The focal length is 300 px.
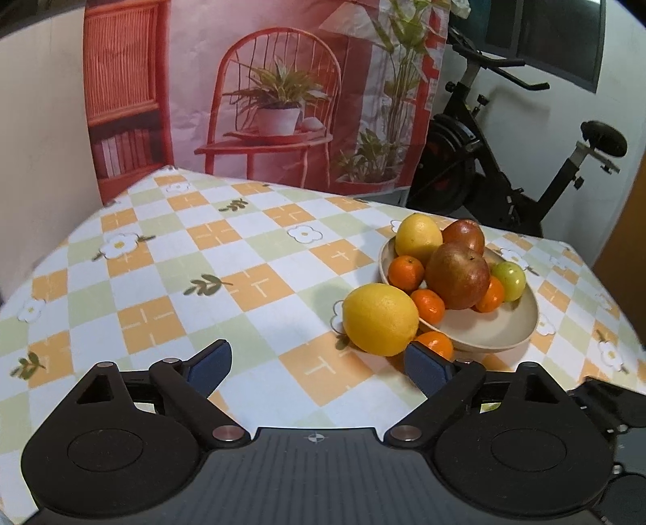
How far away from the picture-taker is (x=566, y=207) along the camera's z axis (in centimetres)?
101.7

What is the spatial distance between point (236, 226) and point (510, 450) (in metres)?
0.373

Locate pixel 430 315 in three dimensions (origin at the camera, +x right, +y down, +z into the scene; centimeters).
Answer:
(10.2, 3.7, 25.6)

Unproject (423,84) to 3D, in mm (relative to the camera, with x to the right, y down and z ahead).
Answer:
(432, -763, 990)

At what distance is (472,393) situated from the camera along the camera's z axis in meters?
0.074

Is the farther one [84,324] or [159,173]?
[159,173]

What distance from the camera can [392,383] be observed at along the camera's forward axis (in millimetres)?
225

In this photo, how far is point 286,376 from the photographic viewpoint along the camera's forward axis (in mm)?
221

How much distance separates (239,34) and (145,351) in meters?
0.762

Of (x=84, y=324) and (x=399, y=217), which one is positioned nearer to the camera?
(x=84, y=324)

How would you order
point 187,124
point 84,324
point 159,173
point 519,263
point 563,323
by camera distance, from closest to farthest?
point 84,324
point 563,323
point 519,263
point 159,173
point 187,124

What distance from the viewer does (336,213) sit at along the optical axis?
0.435m

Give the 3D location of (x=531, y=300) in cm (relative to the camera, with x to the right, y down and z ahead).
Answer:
(25.0, 3.1, 28.7)

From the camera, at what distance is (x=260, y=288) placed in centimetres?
29.3

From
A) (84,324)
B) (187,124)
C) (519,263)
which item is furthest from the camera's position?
(187,124)

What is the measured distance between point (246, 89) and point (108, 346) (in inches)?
28.99

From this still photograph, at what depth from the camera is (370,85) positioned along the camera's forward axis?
888mm

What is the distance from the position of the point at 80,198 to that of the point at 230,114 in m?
0.476

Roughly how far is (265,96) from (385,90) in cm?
47.1

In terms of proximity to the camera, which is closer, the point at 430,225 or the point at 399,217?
the point at 430,225

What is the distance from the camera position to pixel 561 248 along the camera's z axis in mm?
475

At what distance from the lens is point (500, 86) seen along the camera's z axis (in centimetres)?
107.4

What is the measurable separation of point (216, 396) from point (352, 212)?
0.330 metres
